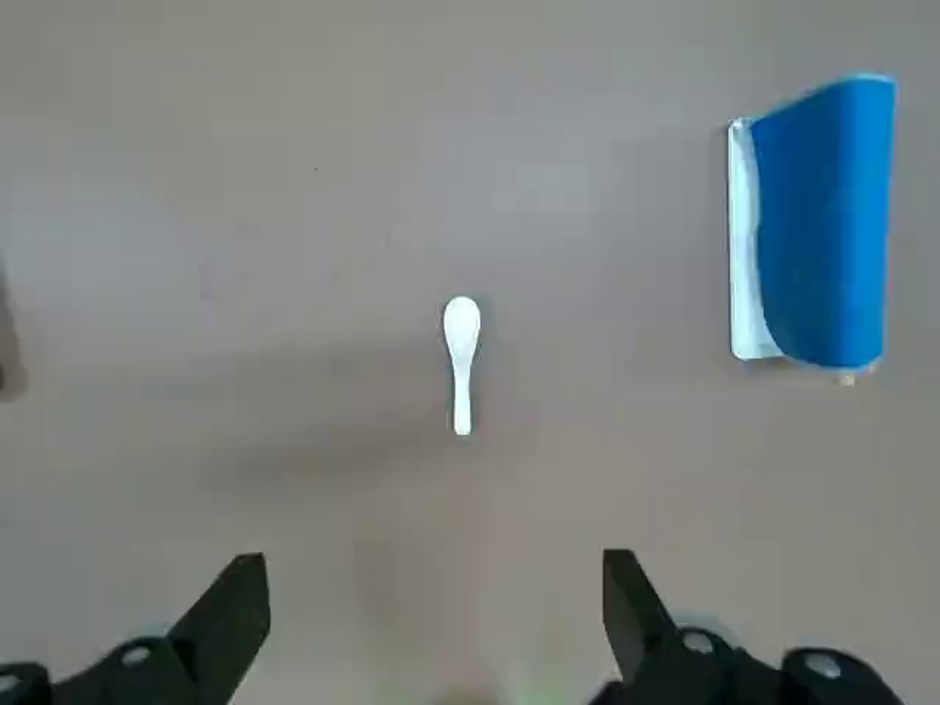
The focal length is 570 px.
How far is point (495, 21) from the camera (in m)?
0.53
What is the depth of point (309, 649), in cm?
64.7
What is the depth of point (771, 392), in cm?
59.3
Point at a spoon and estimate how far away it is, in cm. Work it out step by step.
Position in the image: (461, 364)
Edge pixels: (461, 295), (461, 435)
Span in the image = 435 − 295 = 140 px
Physical span ≈ 14.6 cm
Distance from the camera = focal length × physical span ÷ span in the image = 570 × 14.6 ÷ 140 = 59.4 cm
